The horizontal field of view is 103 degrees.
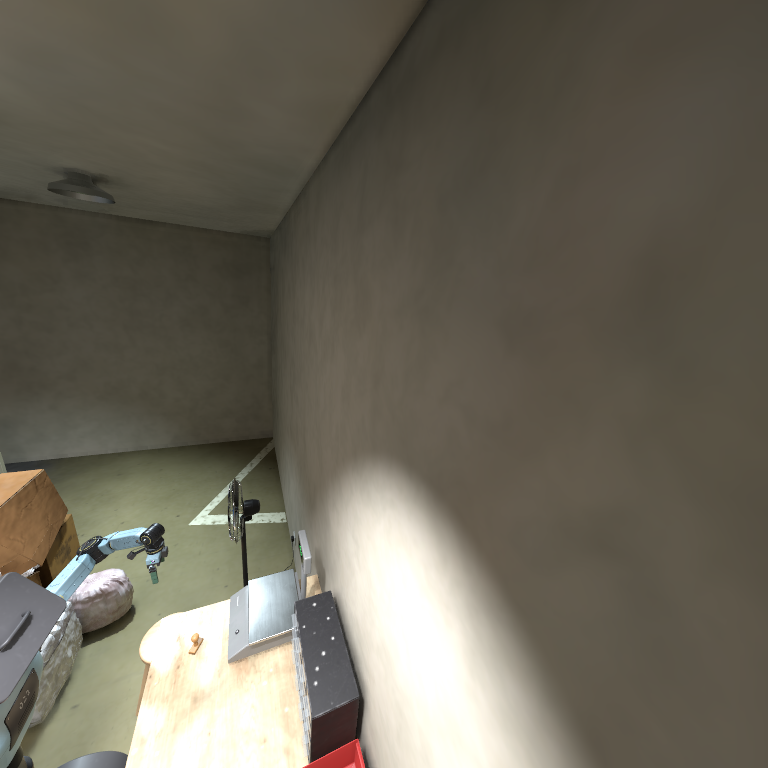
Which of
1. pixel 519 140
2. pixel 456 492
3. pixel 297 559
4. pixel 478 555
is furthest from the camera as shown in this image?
pixel 297 559

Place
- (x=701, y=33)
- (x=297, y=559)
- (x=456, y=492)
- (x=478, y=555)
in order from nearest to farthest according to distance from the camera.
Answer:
(x=701, y=33), (x=478, y=555), (x=456, y=492), (x=297, y=559)

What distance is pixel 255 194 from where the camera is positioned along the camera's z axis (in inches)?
79.14

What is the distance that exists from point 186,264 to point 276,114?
363.1cm

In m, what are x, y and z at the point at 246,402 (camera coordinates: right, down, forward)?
(-2.109, 0.284, 4.681)

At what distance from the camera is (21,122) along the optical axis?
1.26 meters

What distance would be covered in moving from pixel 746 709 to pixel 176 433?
535.0 cm

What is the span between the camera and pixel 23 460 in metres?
3.83

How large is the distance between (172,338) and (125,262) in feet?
3.21

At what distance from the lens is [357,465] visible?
103.4cm

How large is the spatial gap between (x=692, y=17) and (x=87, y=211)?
497.9 centimetres

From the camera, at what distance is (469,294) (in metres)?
0.48

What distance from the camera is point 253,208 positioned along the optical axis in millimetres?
2433

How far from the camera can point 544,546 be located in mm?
376

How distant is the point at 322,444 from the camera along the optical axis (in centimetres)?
153.2

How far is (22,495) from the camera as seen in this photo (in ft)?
6.73

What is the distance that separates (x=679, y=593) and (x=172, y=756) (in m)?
1.69

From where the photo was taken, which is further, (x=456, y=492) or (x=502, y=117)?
(x=456, y=492)

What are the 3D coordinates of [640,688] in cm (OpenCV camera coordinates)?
(24.0, 28.5, 28.6)

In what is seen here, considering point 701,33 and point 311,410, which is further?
point 311,410

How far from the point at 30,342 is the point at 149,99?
4.19 meters

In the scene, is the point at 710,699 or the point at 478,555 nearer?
the point at 710,699

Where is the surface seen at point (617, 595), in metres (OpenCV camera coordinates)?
(0.231, 0.209, 0.302)
